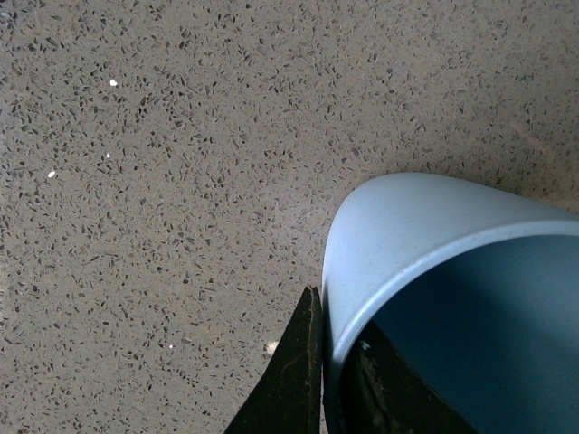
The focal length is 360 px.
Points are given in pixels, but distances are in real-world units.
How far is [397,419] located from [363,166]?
0.125 metres

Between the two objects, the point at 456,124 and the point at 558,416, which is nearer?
the point at 558,416

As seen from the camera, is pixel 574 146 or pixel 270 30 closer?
pixel 270 30

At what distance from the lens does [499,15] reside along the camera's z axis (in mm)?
166

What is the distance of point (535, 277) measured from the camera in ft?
0.387

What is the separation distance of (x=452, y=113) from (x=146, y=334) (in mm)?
177

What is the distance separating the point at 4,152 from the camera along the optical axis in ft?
0.468

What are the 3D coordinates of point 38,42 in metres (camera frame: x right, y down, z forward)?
(-0.097, -0.069, 0.138)

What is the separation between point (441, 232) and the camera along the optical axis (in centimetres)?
7.0

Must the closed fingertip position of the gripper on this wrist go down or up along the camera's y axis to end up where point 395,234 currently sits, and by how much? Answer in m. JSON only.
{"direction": "up", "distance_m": 0.018}

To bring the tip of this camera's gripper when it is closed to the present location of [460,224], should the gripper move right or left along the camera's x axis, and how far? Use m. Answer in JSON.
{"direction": "right", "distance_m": 0.024}

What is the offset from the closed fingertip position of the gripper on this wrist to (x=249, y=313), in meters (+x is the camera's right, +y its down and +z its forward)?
(-0.028, 0.022, 0.070)

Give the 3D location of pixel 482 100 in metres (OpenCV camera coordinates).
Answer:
(0.093, -0.058, 0.172)

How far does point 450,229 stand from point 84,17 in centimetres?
15.4

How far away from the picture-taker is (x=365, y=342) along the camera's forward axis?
7.4cm

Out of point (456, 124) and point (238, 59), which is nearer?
point (238, 59)

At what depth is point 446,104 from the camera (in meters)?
0.169

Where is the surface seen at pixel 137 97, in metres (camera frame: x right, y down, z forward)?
(-0.062, -0.051, 0.147)

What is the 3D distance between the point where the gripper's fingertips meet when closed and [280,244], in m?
0.069

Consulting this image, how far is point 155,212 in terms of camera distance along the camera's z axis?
0.156m

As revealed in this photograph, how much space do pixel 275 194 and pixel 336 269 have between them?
0.074 metres

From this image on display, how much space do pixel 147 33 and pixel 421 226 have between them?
132 millimetres

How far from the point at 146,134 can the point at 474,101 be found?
0.496 feet

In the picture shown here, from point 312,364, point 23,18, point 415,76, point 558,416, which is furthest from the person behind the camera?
point 415,76

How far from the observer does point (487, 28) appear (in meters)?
0.166

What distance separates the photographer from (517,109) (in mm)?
176

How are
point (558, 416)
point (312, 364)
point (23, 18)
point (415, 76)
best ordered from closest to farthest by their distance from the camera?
point (312, 364)
point (558, 416)
point (23, 18)
point (415, 76)
